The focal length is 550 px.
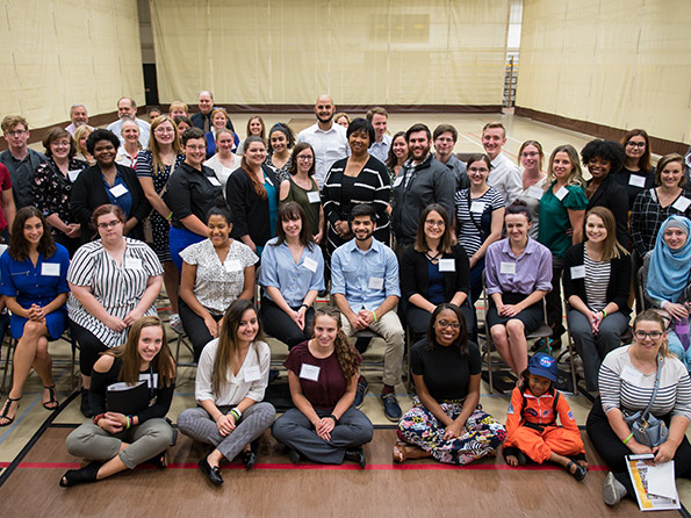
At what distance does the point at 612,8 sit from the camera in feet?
45.5

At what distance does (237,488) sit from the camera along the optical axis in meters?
3.15

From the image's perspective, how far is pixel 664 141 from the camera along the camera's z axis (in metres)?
11.8

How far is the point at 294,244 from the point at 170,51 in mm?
18863

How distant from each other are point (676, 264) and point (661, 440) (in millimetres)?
1350

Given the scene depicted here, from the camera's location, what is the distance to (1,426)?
3.69m

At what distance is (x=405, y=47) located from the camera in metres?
20.5

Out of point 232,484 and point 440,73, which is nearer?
point 232,484

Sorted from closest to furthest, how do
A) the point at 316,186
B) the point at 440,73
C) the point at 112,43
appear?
the point at 316,186 → the point at 112,43 → the point at 440,73

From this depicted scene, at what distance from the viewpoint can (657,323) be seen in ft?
10.5

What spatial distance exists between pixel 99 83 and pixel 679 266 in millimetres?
17158

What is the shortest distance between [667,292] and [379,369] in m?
2.23

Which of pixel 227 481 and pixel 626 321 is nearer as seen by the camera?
pixel 227 481

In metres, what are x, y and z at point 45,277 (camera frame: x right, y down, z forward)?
(-2.14, 0.13, 3.89)

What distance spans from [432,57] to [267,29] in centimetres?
622

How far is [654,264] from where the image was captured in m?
4.02

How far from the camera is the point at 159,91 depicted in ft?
68.6

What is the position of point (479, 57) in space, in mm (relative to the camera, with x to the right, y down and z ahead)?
(5072, -7656, 20813)

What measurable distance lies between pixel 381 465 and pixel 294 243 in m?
1.74

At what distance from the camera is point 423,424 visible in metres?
3.43

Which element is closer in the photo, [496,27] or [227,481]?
[227,481]

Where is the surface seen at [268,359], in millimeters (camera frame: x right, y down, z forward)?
(-500, 655, 3567)

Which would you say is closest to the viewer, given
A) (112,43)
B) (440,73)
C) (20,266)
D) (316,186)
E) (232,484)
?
(232,484)
